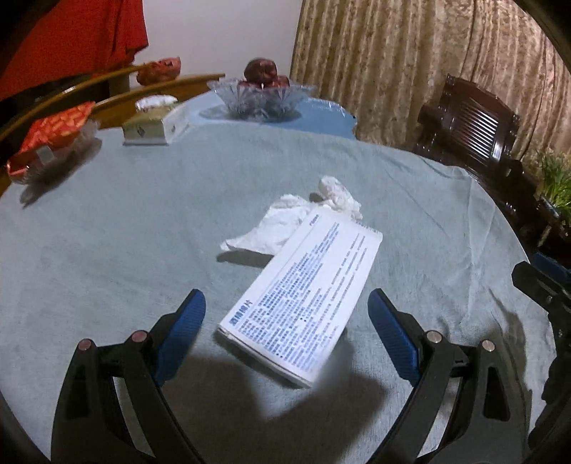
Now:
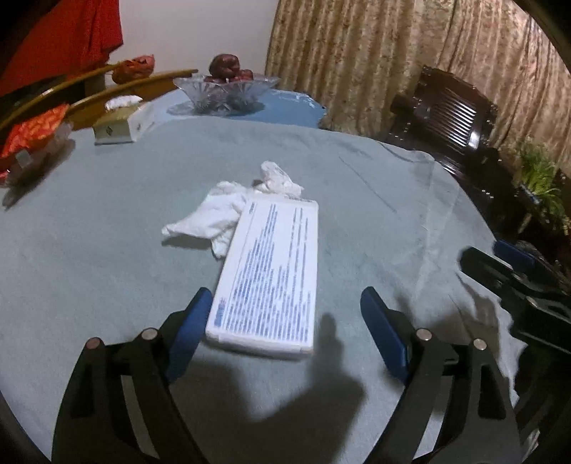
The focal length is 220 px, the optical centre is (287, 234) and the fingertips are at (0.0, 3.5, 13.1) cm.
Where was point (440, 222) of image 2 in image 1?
[480, 241]
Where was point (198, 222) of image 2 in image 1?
[265, 239]
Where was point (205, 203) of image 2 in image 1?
[268, 217]
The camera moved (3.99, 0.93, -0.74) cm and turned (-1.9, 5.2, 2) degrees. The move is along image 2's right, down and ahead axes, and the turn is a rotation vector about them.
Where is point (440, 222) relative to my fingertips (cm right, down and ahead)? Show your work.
In image 1: (480, 241)
Lens distortion: too large to triangulate
Depth by eye ≈ 25.2 cm
Right of the camera ≈ 21.3 cm
Down from the camera ≈ -1.7 cm
Offset = (right, down, depth) - fingertips = (21.3, -1.7, 25.2) - (0.0, 3.5, 13.1) = (21.3, -5.2, 12.1) cm
Between the fingers? no
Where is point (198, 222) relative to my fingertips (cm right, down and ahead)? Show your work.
In image 1: (265, 239)
Lens distortion: too large to triangulate
Depth by eye ≈ 16.1 cm
Right of the camera ≈ -6.9 cm
Down from the camera ≈ -0.9 cm
Offset = (right, down, depth) - fingertips = (-6.9, -0.9, 16.1) - (0.0, 3.5, 13.1) = (-6.9, -4.4, 3.0) cm
Between the fingers? no
